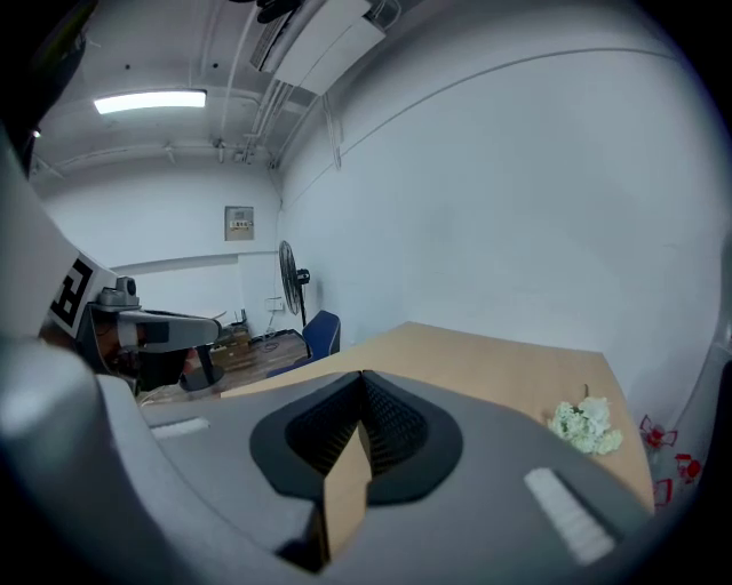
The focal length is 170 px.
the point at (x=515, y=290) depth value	2 ft
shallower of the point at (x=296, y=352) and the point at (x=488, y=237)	the point at (x=488, y=237)
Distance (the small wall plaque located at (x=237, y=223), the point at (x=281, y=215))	2 ft
